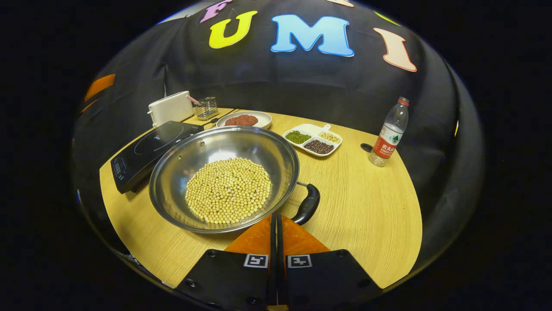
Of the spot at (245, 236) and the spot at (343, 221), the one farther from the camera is the spot at (343, 221).
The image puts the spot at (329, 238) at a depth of 177 millimetres.
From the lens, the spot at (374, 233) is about 167 millimetres away.
